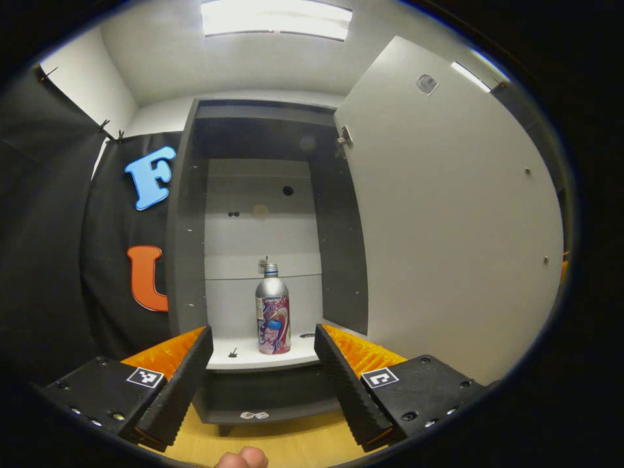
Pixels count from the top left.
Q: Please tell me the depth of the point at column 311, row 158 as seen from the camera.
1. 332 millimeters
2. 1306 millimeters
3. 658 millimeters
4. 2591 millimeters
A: 3
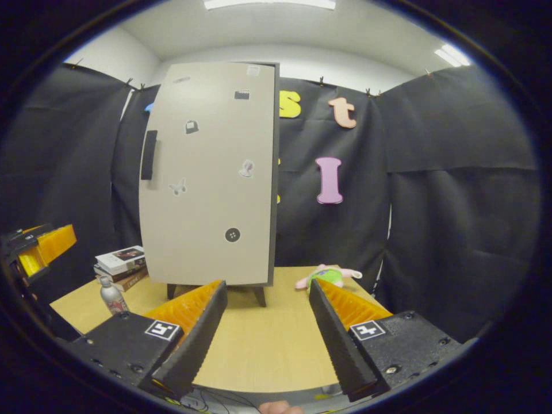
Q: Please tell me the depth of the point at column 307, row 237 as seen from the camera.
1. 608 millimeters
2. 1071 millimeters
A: 2
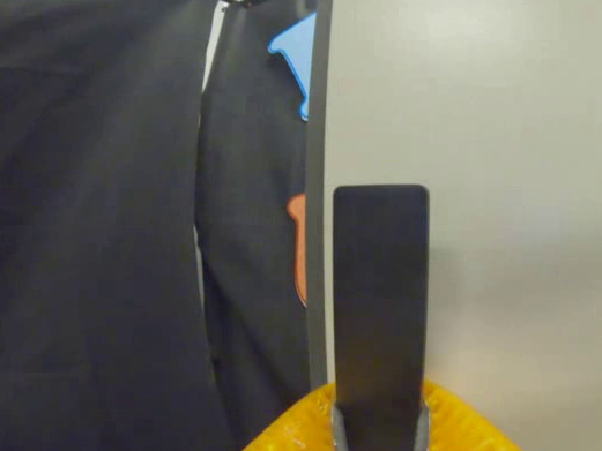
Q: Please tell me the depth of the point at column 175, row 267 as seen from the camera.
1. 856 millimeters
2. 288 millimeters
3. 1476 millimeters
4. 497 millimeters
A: 1
